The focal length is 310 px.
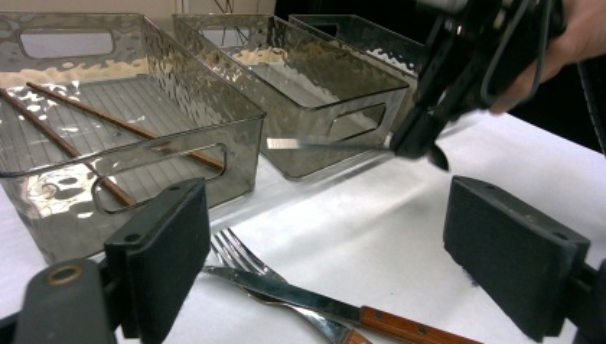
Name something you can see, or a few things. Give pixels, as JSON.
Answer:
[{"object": "thin metal utensil", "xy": [325, 143]}]

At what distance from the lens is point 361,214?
277mm

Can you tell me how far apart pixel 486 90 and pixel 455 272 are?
0.138 meters

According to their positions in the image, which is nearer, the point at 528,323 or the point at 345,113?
the point at 528,323

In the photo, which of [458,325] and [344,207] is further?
[344,207]

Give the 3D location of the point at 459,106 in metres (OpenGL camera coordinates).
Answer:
(0.108, 0.045, -0.215)

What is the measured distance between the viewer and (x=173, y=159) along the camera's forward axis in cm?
28.6

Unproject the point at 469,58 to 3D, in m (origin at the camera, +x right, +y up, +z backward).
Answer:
(0.120, 0.081, -0.224)

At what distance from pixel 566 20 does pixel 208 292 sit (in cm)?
27.5

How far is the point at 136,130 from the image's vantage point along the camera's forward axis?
0.302 m

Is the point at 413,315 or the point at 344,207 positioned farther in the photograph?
the point at 344,207

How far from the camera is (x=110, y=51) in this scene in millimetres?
368

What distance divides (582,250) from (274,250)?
19.0 cm

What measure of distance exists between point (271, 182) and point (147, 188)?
104mm

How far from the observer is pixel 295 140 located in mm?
265

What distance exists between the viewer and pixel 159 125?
326mm

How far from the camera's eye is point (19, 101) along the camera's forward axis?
0.313m

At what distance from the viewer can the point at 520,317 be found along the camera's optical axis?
71mm
